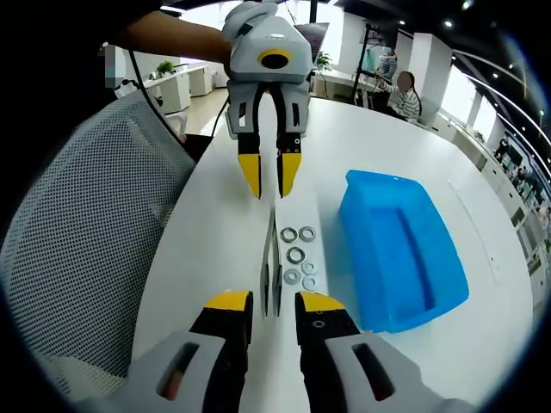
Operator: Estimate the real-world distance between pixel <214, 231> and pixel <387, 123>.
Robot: Roughly 26.2 in.
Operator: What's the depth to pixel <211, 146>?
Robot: Roughly 12.2 in.
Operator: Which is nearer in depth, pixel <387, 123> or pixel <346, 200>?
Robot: Pixel <346, 200>.
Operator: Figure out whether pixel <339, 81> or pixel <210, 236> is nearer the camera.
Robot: Pixel <210, 236>.
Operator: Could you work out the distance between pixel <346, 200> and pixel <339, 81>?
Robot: Roughly 83.7 in.
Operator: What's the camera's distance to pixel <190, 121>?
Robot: Roughly 87.0 in.
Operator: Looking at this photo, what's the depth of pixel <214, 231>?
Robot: Roughly 7.5 in.
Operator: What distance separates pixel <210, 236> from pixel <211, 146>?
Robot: Roughly 7.8 in.
